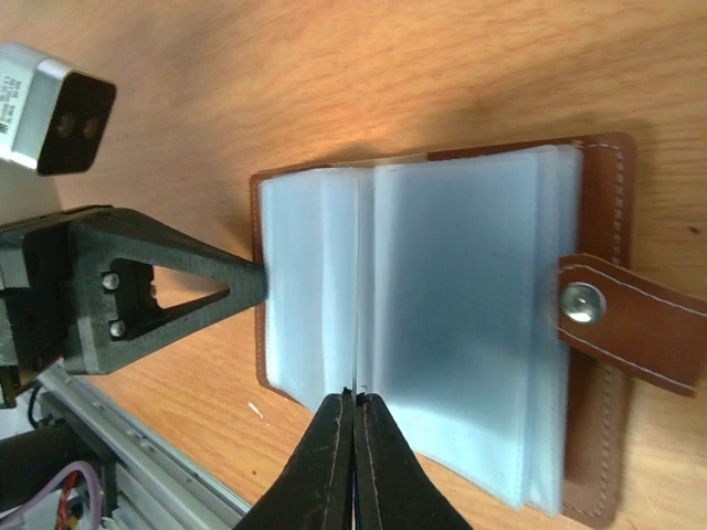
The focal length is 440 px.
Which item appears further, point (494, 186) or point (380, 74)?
point (380, 74)

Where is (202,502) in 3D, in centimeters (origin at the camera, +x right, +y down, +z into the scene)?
(-9.9, 16.2, 28.9)

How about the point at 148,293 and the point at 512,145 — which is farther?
the point at 148,293

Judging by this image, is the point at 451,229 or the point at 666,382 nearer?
the point at 666,382

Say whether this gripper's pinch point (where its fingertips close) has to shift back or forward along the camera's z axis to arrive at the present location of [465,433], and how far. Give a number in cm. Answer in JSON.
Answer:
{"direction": "forward", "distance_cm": 3.2}

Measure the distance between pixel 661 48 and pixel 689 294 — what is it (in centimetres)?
5.8

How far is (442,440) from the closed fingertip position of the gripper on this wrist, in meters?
0.05

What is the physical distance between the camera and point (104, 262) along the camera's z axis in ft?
0.56

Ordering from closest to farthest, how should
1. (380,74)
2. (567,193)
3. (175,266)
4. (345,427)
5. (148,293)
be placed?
(345,427)
(567,193)
(380,74)
(175,266)
(148,293)

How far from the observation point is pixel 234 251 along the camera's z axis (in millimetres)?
226

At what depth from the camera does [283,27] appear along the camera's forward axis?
18.8 centimetres

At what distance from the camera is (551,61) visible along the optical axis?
11.7 centimetres

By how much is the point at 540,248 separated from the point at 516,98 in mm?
46

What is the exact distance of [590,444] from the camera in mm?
118

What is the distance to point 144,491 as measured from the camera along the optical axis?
1.103 ft

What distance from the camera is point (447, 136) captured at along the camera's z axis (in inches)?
5.50

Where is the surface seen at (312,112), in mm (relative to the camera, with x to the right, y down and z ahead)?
(-16, -62, 180)

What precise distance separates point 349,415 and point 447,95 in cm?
10.5

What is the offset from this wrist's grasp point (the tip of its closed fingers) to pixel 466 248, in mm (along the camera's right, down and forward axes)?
(32, -37, 28)

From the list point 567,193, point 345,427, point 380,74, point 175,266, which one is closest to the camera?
point 345,427

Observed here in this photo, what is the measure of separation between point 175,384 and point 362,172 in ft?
0.70

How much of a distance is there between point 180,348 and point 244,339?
0.243ft

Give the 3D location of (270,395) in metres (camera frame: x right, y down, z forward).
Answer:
(-0.040, 0.067, 0.217)

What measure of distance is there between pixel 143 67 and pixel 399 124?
21.5cm

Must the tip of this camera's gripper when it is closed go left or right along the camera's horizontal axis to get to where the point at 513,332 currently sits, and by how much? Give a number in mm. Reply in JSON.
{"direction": "right", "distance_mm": 43}

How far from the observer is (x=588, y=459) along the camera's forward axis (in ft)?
0.39

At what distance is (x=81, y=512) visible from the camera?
0.39 meters
